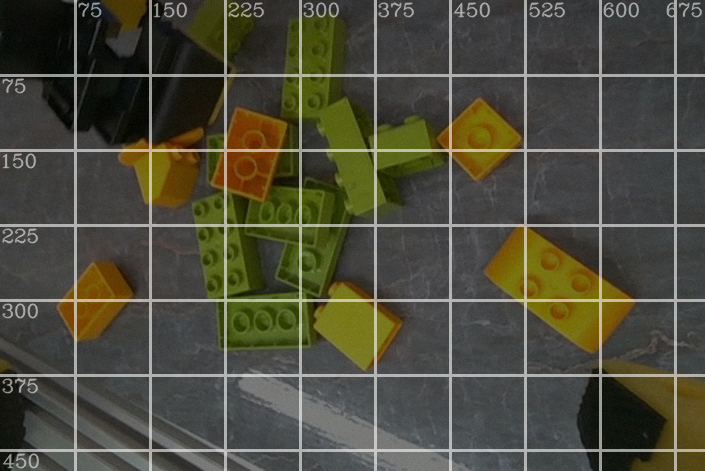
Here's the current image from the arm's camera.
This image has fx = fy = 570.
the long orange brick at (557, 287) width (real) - 3.2 centimeters
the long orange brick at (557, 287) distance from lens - 26.5 centimeters
